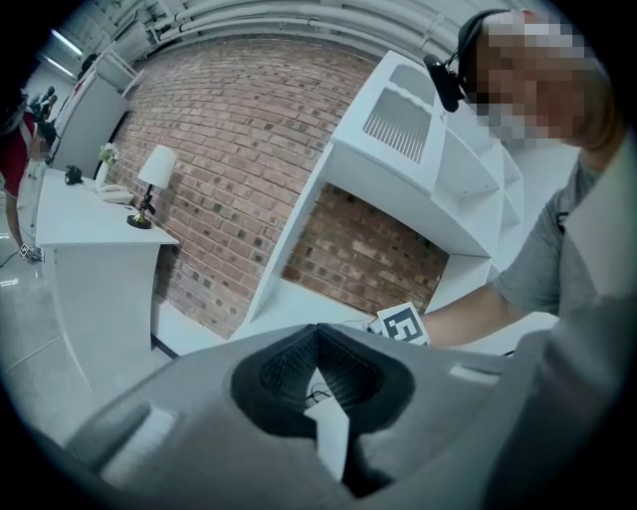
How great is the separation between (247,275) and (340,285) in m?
0.430

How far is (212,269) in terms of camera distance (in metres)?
0.635

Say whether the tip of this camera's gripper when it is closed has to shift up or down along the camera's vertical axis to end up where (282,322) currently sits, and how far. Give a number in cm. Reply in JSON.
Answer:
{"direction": "down", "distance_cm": 16.0}

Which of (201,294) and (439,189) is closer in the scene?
(439,189)

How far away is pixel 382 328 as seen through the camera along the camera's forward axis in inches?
8.78

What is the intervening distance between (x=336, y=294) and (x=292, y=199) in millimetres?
471

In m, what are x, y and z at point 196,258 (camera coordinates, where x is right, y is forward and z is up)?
(-0.603, 0.627, -0.028)

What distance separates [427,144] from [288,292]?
68.9 cm

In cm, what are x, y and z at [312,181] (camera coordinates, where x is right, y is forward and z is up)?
(-1.4, 32.9, 16.5)

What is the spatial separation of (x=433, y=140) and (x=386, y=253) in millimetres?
487

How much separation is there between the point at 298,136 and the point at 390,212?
55.4cm

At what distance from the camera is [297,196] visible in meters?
0.634

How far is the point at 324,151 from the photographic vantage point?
32.5 cm

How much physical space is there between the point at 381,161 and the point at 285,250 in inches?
13.51

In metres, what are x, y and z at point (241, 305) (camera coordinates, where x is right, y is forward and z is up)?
(-0.369, 0.654, -0.252)

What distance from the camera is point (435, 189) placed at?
1.946ft

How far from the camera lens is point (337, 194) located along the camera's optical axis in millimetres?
638

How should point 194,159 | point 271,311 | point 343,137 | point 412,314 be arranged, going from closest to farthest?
point 412,314 < point 343,137 < point 271,311 < point 194,159

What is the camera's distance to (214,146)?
1.931ft

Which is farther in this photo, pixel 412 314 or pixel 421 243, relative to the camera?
pixel 421 243

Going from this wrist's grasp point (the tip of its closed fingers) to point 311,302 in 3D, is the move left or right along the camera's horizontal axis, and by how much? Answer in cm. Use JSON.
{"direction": "left", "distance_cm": 3.7}

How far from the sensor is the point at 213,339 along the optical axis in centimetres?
64.1

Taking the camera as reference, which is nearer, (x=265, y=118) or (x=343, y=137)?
(x=343, y=137)

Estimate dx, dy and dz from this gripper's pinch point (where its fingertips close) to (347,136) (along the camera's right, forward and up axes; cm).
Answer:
(6.5, 20.2, 33.8)

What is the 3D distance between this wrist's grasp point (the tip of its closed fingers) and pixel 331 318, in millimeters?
525

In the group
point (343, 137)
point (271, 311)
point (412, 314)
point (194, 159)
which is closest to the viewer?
point (412, 314)

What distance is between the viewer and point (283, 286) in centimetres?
57.5
